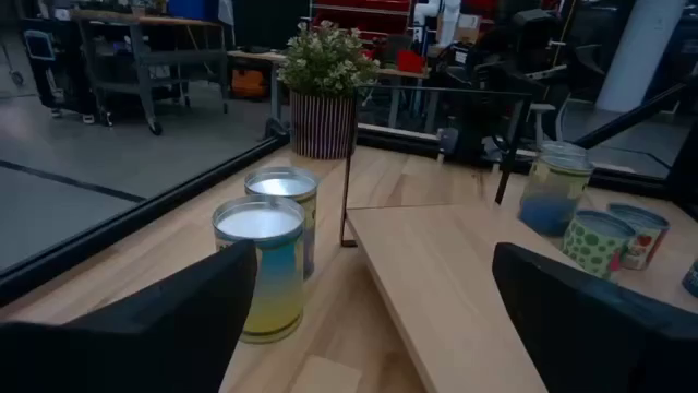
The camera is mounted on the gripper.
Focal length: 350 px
would 10 centimetres of forward travel leave the gripper short of the can at (257, 217) yes
How much lateral travel brings the tool tip in line with the can at (257, 217)? 8.1 centimetres to the left
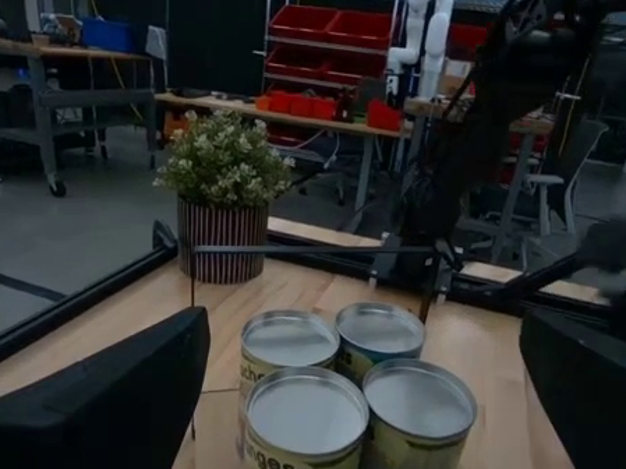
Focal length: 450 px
would 12 centimetres of forward travel leave the gripper short of the low teal can yes
How much lateral travel brings the tool tip in line with the low teal can? 2.5 centimetres to the right
